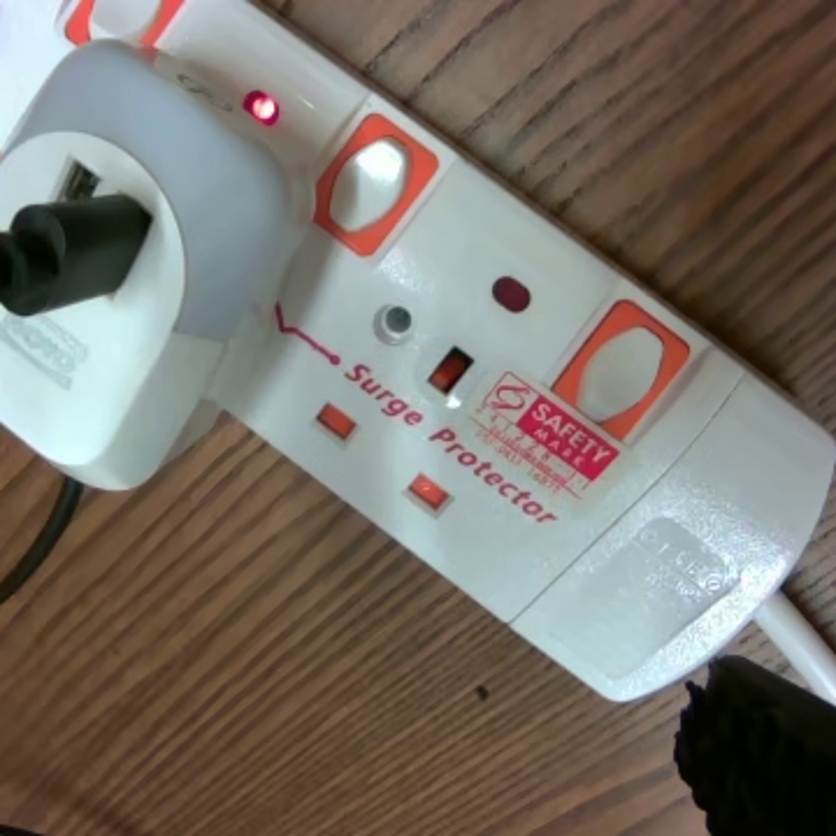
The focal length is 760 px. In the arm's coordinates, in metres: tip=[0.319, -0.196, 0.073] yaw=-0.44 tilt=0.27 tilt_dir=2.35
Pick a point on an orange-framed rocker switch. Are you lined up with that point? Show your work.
Orange-framed rocker switch: at (379, 179)
Where the gripper would land: (411, 504)
Error right in the picture ≈ -0.008 m
Error up in the picture ≈ 0.059 m
Picture right, in the arm's axes = (cos(yaw), sin(yaw)) = (cos(-0.44), sin(-0.44)) = (0.905, -0.426)
Picture up, in the arm's axes = (-sin(yaw), cos(yaw)) = (0.426, 0.905)
Move = error right * picture right + error up * picture up = -0.008 * (0.905, -0.426) + 0.059 * (0.426, 0.905) = (0.018, 0.057) m
Goal = tip + move = (0.319, -0.196) + (0.018, 0.057) = (0.337, -0.139) m
Distance to move = sqrt(0.018^2 + 0.057^2) = 0.060 m
Lined up (within 0.02 m)? 0.060 >= 0.02, so no
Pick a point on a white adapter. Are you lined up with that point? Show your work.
White adapter: at (103, 326)
Where the gripper would land: (411, 504)
Error right in the picture ≈ -0.041 m
Error up in the picture ≈ 0.039 m
Picture right, in the arm's axes = (cos(yaw), sin(yaw)) = (cos(-0.44), sin(-0.44)) = (0.905, -0.426)
Picture up, in the arm's axes = (-sin(yaw), cos(yaw)) = (0.426, 0.905)
Move = error right * picture right + error up * picture up = -0.041 * (0.905, -0.426) + 0.039 * (0.426, 0.905) = (-0.020, 0.053) m
Goal = tip + move = (0.319, -0.196) + (-0.020, 0.053) = (0.299, -0.143) m
Distance to move = sqrt((-0.020)^2 + 0.053^2) = 0.057 m
Lined up (within 0.02 m)? 0.057 >= 0.02, so no
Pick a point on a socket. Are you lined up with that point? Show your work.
Socket: at (532, 398)
Where the gripper would land: (411, 504)
Error right in the picture ≈ 0.021 m
Error up in the picture ≈ 0.023 m
Picture right, in the arm's axes = (cos(yaw), sin(yaw)) = (cos(-0.44), sin(-0.44)) = (0.905, -0.426)
Picture up, in the arm's axes = (-sin(yaw), cos(yaw)) = (0.426, 0.905)
Move = error right * picture right + error up * picture up = 0.021 * (0.905, -0.426) + 0.023 * (0.426, 0.905) = (0.029, 0.012) m
Goal = tip + move = (0.319, -0.196) + (0.029, 0.012) = (0.348, -0.184) m
Distance to move = sqrt(0.029^2 + 0.012^2) = 0.031 m
Lined up (within 0.02 m)? 0.031 >= 0.02, so no
